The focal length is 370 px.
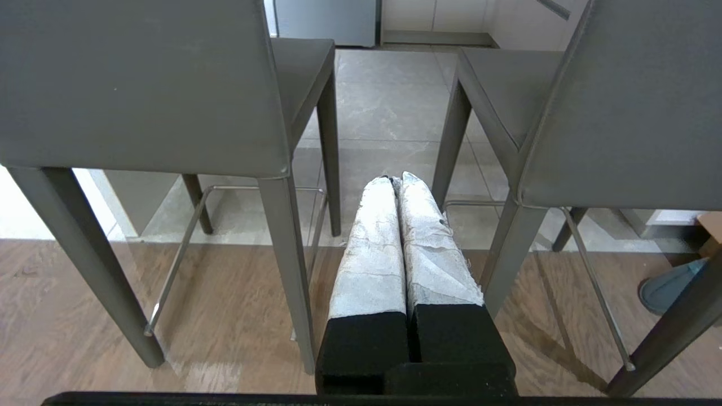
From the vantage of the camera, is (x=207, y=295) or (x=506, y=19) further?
(x=506, y=19)

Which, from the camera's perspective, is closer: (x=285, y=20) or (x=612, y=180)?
(x=612, y=180)

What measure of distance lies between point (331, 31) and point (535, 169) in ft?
7.286

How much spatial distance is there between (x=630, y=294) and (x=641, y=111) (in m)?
0.840

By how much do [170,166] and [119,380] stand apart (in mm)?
617

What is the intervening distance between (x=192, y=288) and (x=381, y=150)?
2.837 ft

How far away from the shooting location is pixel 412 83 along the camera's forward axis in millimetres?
1992

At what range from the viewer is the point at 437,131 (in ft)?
5.305

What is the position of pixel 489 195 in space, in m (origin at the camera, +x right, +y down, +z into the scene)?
(0.440, -0.046, 1.279)

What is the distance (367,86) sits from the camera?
6.385 ft

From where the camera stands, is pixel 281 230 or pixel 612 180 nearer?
pixel 612 180

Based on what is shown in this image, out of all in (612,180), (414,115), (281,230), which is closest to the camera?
(612,180)

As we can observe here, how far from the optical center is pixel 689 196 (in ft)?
1.366

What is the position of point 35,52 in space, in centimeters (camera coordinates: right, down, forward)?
(-32.6, -15.6, 35.9)

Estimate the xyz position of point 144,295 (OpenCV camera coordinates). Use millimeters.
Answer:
(-570, 223, 942)

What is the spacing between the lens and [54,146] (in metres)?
0.435

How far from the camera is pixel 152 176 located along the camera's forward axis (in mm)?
1151

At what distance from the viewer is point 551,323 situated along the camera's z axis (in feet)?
2.983

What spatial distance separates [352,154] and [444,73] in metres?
0.993

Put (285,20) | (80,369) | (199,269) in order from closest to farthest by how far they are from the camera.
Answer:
1. (80,369)
2. (199,269)
3. (285,20)

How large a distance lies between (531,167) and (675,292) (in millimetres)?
822

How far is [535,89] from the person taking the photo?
564 millimetres

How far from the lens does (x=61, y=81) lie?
379mm
